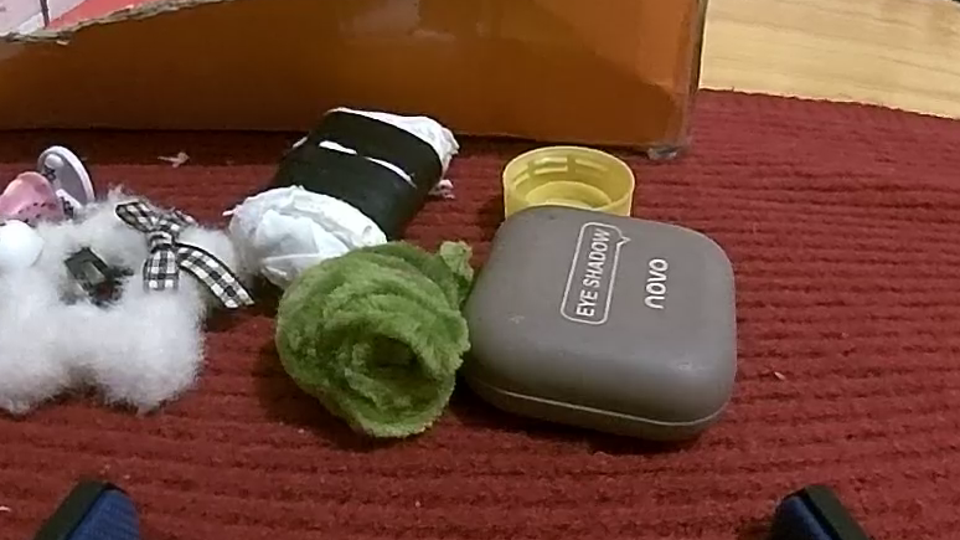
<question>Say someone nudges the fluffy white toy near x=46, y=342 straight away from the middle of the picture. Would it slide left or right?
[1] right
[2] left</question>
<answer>2</answer>
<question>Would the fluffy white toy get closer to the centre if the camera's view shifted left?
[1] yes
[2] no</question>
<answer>1</answer>
